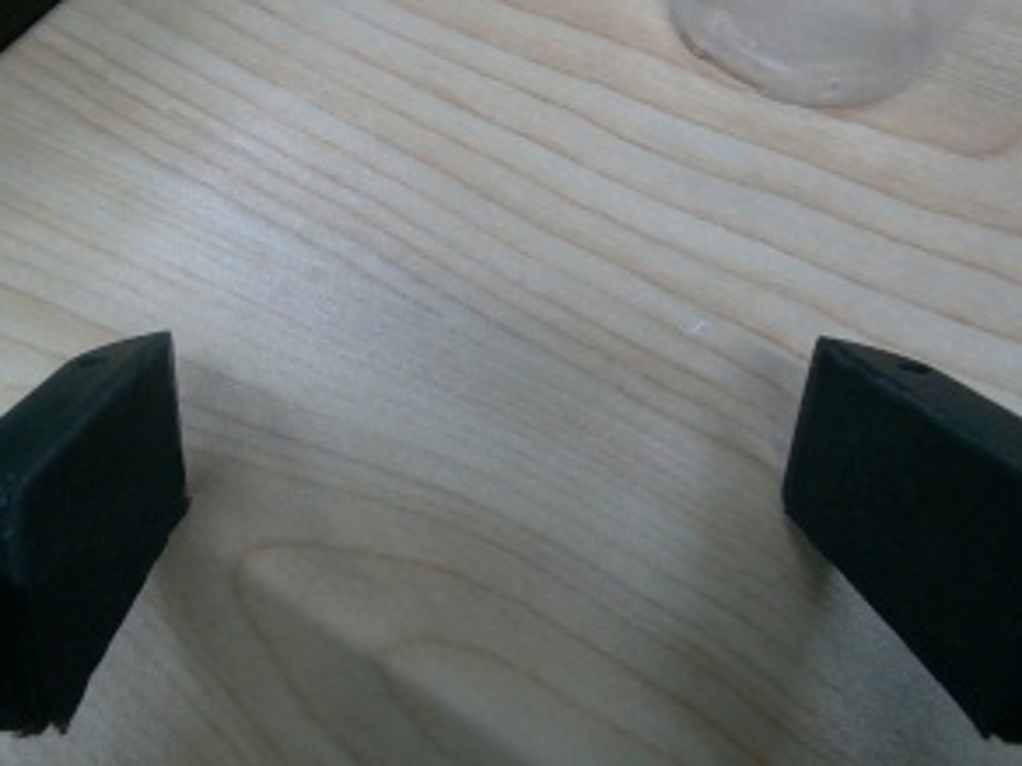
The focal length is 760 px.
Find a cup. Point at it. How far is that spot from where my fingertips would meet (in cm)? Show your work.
Where the fingertips would meet: pixel (468, 389), depth ≈ 11.2 cm
Cup: pixel (824, 8), depth ≈ 14.4 cm
Ahead = object depth - fingertip depth = 14.4 - 11.2 = 3.2 cm
Right of the fingertips ≈ 7.0 cm
Down from the fingertips ≈ -7.1 cm
Straight-line distance = √(ahead² + right² + down²) = √(3.2² + 7.0² + (-7.1)²) = 10.5 cm
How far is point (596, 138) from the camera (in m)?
0.129
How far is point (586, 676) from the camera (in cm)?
9.0
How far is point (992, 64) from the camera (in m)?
0.137
